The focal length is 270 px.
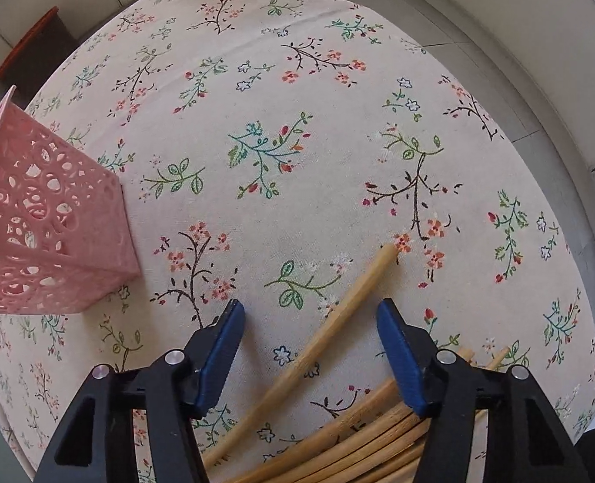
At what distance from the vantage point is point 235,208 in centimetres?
13.2

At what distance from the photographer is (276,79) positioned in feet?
0.473

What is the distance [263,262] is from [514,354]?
0.500ft

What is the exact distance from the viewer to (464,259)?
0.119 m

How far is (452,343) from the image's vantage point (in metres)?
0.112

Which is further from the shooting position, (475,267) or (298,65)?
(298,65)

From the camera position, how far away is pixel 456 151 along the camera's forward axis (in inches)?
5.04

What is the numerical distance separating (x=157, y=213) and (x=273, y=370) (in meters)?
0.103

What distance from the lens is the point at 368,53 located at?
144 mm

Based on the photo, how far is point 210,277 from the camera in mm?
127

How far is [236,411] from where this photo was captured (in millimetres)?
115

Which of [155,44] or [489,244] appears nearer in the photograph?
[489,244]

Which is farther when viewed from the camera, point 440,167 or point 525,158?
point 525,158

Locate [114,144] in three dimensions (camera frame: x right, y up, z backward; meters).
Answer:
(-0.130, 0.067, -0.147)

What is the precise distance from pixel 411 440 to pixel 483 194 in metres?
0.136

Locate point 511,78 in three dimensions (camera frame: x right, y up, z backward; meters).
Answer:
(0.520, 0.405, -0.405)

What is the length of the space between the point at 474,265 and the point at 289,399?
116 millimetres

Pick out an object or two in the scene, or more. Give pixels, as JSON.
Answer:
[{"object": "pink perforated plastic holder", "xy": [47, 225]}]
